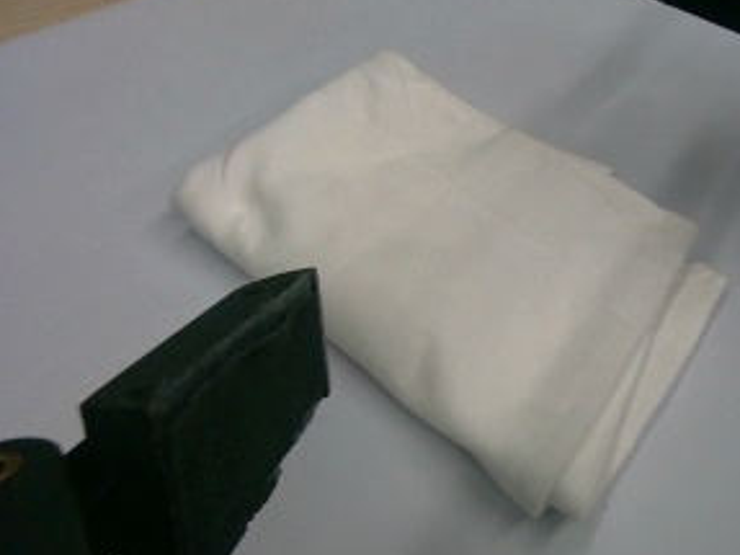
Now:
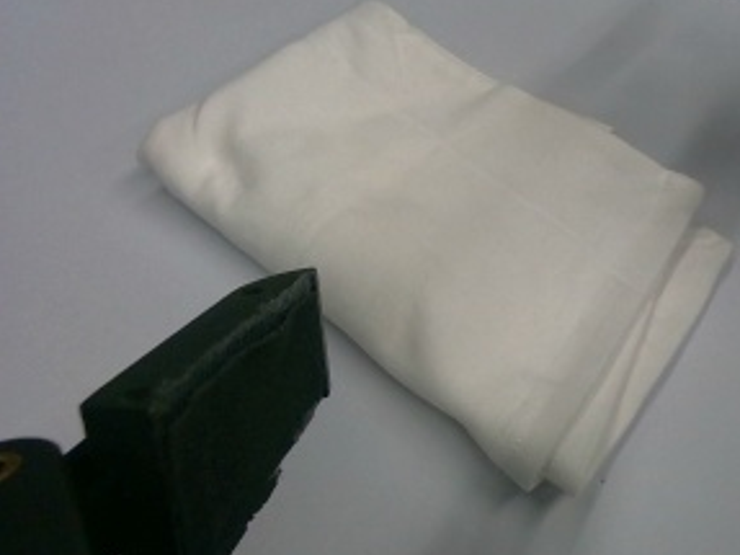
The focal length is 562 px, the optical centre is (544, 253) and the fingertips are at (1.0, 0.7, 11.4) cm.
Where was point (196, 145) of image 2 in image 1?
[225, 191]
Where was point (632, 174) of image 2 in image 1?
[631, 214]
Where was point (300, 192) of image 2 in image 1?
[321, 235]
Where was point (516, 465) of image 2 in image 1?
[524, 493]
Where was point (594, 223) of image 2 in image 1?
[594, 261]
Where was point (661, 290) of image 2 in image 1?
[658, 324]
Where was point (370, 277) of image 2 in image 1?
[387, 316]
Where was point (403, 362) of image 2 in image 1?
[418, 396]
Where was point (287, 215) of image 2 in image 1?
[310, 258]
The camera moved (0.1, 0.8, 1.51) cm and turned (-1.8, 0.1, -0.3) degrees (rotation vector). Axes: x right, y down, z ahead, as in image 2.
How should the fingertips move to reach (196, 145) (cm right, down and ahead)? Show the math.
Match in image 1: (225, 191)
Lens distortion: small
Corrected for the turn = (225, 191) rotated by (1.8, -0.1, 0.3) degrees = (223, 171)
Parallax in x = 223 - 196 = 27 px
Pixels from centre = 223 - 544 = -321 px
Depth = (focal length · move right - pixels from centre · move ahead) / parallax = (562 · 0.1 - (-321) · 1.51) / 27 = (56.2 - (-484.71)) / 27 = 540.91 / 27 = 20.0 cm
Right of the camera = (x - centre x) · depth / focal length = (196 - 544) · 20.0 / 562 = -12.4 cm
Down from the camera = (y - centre y) · depth / focal length = (145 - 253) · 20.0 / 562 = -3.8 cm
From the fingertips = (right, down, depth) - fingertips = (-12.4, -3.8, 20.0) - (1.0, 0.7, 11.4) = (-13.4, -4.5, 8.6) cm
Between the fingers? no
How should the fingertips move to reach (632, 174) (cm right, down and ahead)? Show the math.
Match in image 1: (631, 214)
Lens distortion: small
Corrected for the turn = (631, 214) rotated by (1.8, -0.1, 0.3) degrees = (630, 197)
Parallax in y = 197 - 174 = 23 px
Pixels from centre = 197 - 253 = -56 px
Depth = (focal length · move down - pixels from centre · move ahead) / parallax = (562 · 0.8 - (-56) · 1.51) / 23 = (449.6 - (-84.56)) / 23 = 534.16 / 23 = 23.2 cm
Right of the camera = (x - centre x) · depth / focal length = (632 - 544) · 23.2 / 562 = 3.6 cm
Down from the camera = (y - centre y) · depth / focal length = (174 - 253) · 23.2 / 562 = -3.3 cm
From the fingertips = (right, down, depth) - fingertips = (3.6, -3.3, 23.2) - (1.0, 0.7, 11.4) = (2.6, -4.0, 11.8) cm
Between the fingers? no
